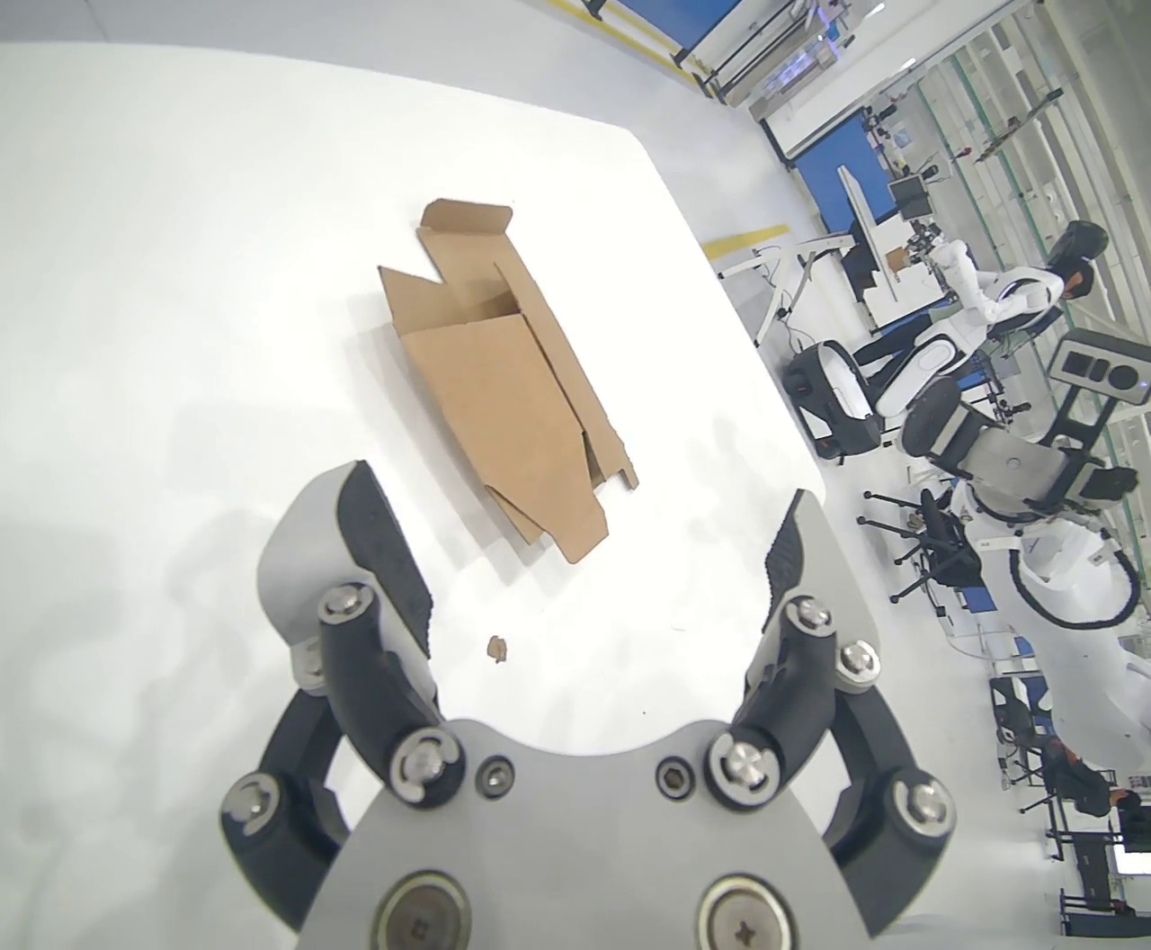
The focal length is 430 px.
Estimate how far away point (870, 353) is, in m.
2.558
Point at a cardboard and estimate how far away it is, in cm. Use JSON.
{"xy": [497, 364], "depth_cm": 22.9}
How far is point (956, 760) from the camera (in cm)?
275.9
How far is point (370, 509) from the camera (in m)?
0.093
